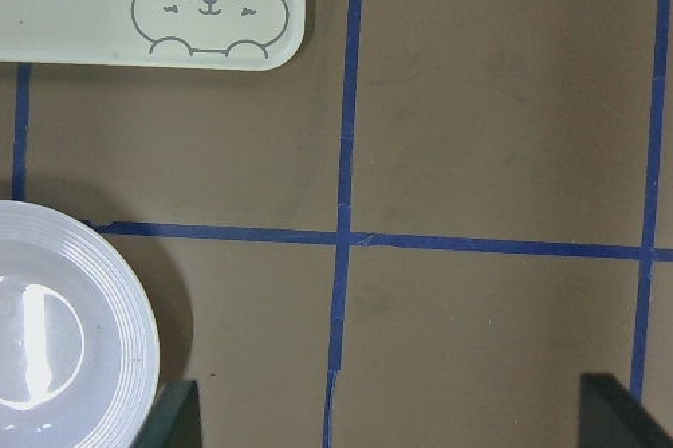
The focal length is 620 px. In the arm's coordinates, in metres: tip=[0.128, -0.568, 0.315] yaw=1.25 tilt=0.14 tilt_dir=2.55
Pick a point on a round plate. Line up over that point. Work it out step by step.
Round plate: at (34, 334)
Where the gripper would land: (341, 252)
Offset right in the picture ≈ -0.234 m
Offset up in the picture ≈ -0.054 m
Picture right, in the arm's axes = (cos(yaw), sin(yaw)) = (cos(1.25), sin(1.25)) = (0.315, 0.949)
Picture up, in the arm's axes = (-sin(yaw), cos(yaw)) = (-0.949, 0.315)
Move = offset right × picture right + offset up × picture up = -0.234 × (0.315, 0.949) + (-0.054) × (-0.949, 0.315) = (-0.022, -0.239) m
New position = tip + move = (0.128, -0.568) + (-0.022, -0.239) = (0.106, -0.807) m
Length of the move = √((-0.022)² + (-0.239)²) = 0.240 m
Lined up before moving (within 0.02 m)? 0.240 ≥ 0.02, so no
